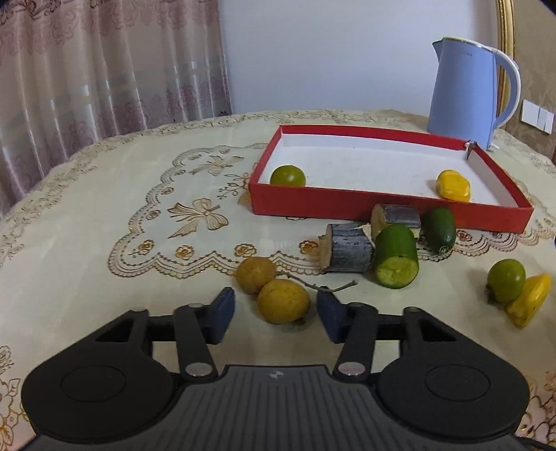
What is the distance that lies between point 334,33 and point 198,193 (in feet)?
3.428

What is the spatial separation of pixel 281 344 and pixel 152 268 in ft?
0.406

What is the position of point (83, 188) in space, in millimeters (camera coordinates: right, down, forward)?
(-320, -71, 341)

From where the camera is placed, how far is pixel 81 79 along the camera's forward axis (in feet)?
1.776

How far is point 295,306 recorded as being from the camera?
0.479 ft

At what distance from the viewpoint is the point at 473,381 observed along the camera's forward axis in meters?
0.043

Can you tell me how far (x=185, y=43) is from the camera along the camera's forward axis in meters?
0.890

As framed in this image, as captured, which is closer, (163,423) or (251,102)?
(163,423)

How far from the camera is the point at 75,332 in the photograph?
14.2 centimetres

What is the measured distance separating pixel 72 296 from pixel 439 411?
252mm

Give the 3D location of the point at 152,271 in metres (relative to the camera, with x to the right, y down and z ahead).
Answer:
(-0.101, 0.034, 0.194)

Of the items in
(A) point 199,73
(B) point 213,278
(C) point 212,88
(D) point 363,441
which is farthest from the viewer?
(C) point 212,88

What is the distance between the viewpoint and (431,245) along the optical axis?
191 millimetres

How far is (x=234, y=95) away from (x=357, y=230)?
4.186 ft

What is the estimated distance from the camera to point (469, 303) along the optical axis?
0.487ft

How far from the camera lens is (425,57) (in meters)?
0.776

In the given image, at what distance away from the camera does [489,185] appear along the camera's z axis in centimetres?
26.8

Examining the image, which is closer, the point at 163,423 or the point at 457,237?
the point at 163,423

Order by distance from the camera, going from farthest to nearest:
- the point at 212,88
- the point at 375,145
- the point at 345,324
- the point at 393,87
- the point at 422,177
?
the point at 212,88, the point at 393,87, the point at 375,145, the point at 422,177, the point at 345,324

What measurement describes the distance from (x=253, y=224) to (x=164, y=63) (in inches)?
38.99

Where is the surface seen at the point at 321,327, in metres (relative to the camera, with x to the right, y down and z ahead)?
(0.028, 0.060, 0.151)

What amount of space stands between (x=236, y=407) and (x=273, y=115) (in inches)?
22.48
